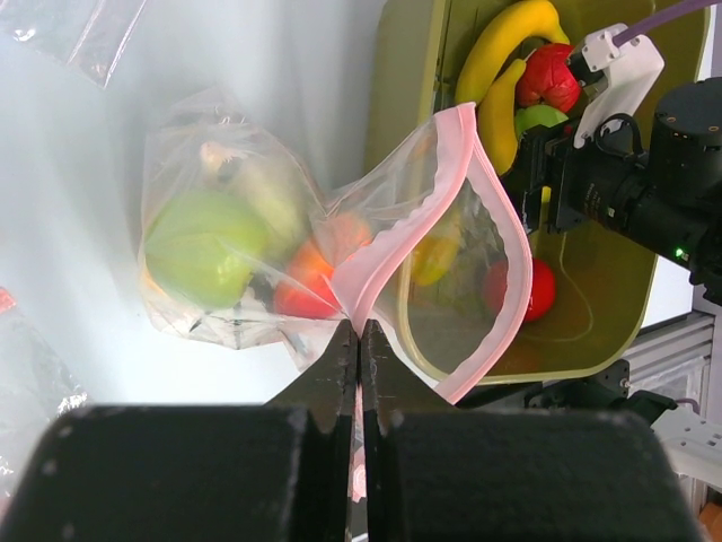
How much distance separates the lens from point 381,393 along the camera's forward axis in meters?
0.09

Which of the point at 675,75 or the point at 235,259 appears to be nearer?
the point at 235,259

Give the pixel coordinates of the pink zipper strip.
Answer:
(518, 247)

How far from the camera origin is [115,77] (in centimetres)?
36.5

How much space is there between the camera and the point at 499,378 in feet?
1.23

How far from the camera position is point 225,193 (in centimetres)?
37.6

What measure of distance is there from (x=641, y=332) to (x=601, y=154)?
0.49 meters

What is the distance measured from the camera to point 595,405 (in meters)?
0.60

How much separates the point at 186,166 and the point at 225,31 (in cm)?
12.7

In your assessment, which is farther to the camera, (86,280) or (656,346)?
(656,346)

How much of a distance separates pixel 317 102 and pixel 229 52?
9.0 cm

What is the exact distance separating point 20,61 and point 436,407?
0.42m

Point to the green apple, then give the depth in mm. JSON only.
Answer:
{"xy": [203, 242], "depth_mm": 345}

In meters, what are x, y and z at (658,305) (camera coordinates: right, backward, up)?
(0.470, -0.700, -0.049)

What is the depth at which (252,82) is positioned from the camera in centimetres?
40.6

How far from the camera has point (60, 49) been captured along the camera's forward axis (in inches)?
13.66

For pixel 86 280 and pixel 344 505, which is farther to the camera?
pixel 86 280

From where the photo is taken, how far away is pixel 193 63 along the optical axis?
38.5cm

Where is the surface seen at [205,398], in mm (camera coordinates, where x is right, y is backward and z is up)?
(-165, -454, -128)
